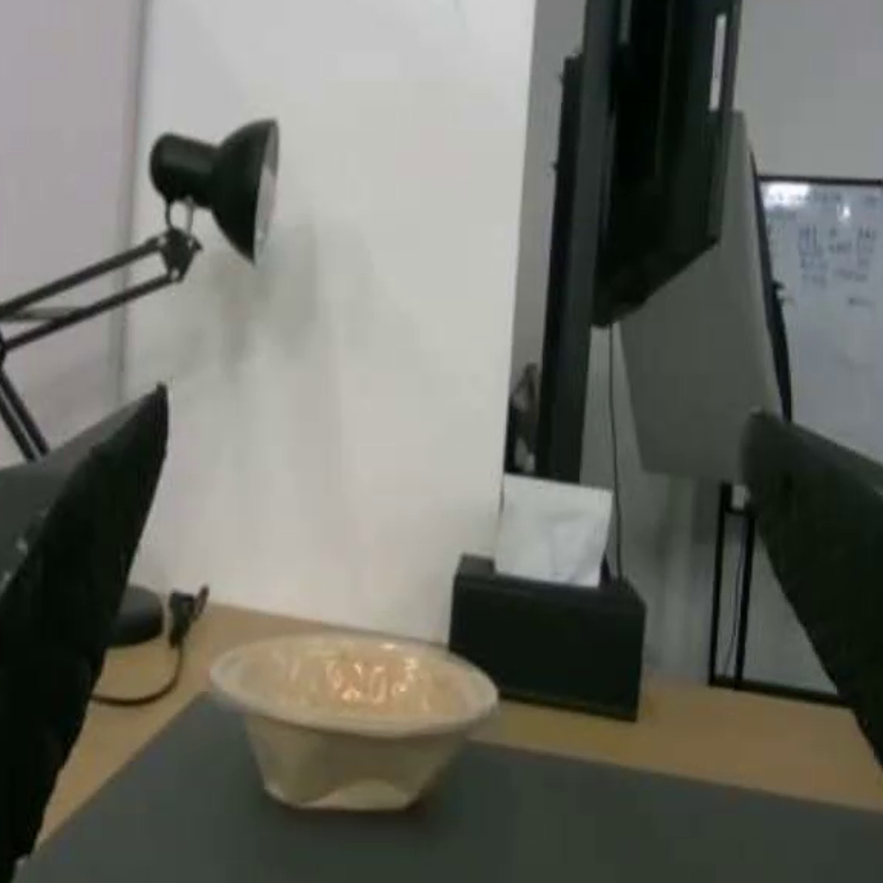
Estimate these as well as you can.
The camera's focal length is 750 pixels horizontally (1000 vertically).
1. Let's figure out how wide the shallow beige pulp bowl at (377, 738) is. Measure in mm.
160
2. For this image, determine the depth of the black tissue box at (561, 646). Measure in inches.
30.3
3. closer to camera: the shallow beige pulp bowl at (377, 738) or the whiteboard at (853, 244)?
shallow beige pulp bowl
